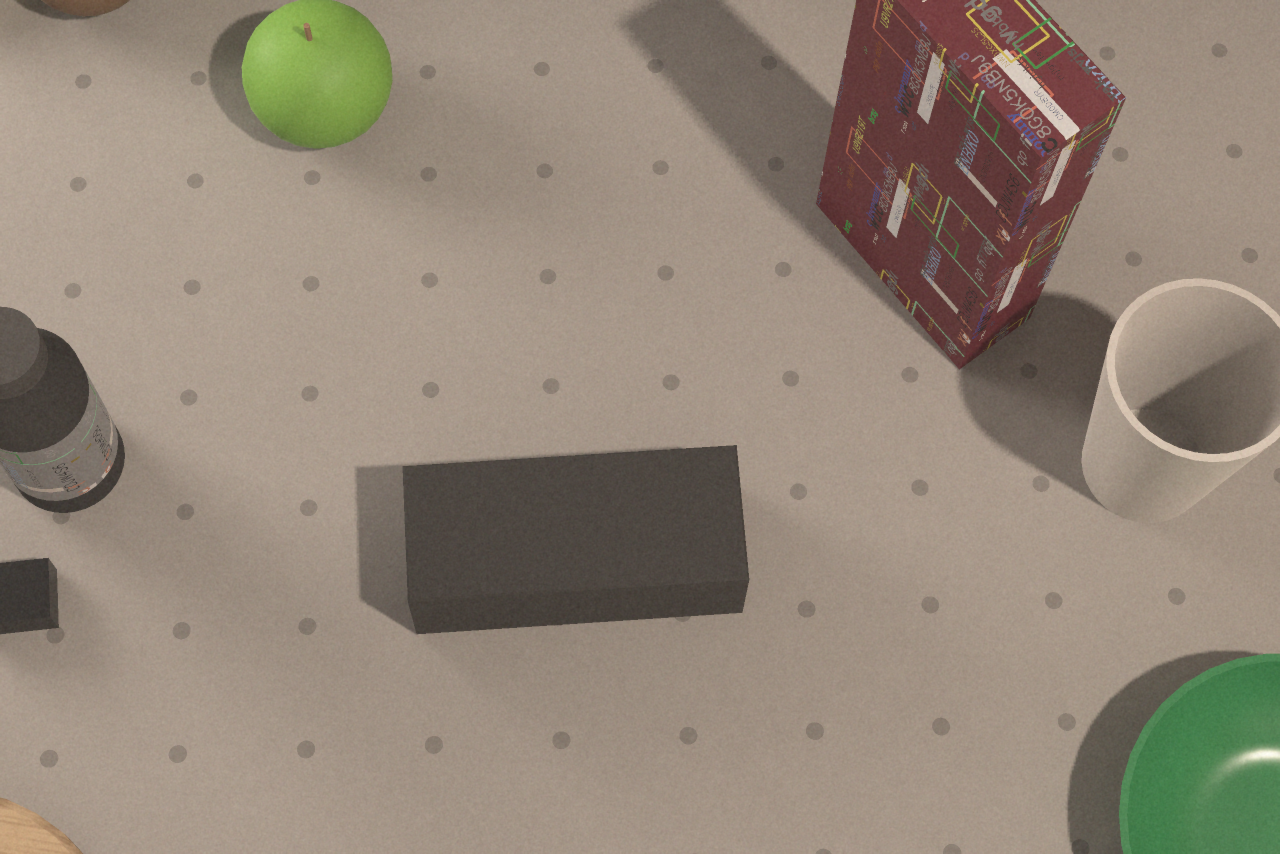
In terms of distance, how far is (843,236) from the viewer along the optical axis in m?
0.961

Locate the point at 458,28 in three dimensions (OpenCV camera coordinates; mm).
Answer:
(-78, -171, 993)

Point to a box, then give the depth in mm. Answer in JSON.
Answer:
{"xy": [963, 157], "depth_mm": 817}

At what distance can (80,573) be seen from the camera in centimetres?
90.4

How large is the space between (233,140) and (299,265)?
65 millimetres

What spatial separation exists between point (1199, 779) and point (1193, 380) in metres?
0.154

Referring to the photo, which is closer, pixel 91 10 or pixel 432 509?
pixel 432 509

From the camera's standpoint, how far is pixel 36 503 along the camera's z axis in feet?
2.980

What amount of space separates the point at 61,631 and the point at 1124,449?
411 mm

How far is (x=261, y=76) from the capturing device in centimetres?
92.9

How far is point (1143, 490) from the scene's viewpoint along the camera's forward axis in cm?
87.6

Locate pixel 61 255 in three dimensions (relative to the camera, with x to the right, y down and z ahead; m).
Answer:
(-0.238, -0.071, 0.952)

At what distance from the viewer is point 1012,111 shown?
0.772m

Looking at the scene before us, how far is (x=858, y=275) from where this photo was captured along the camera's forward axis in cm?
95.5

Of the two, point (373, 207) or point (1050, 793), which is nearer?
point (1050, 793)

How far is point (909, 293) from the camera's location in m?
0.937

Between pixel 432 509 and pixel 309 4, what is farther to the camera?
pixel 309 4

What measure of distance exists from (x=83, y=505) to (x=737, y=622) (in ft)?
0.856
